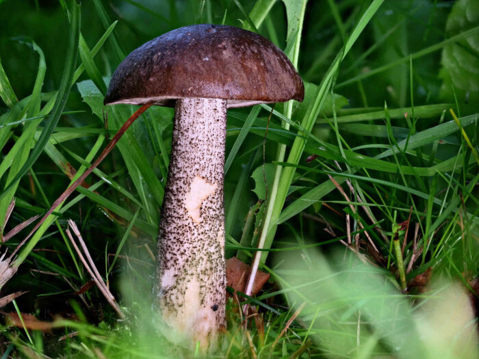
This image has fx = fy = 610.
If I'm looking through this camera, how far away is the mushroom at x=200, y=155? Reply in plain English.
About 281 mm.
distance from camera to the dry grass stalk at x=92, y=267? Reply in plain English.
I'd estimate 294 mm.
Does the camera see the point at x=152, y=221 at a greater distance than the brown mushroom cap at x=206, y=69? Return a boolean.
True
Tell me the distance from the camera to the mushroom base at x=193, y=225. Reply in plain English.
I'd estimate 281 mm.
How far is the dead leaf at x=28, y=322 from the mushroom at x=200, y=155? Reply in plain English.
Estimated: 111 mm.
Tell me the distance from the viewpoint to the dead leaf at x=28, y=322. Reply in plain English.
Approximately 284 mm.
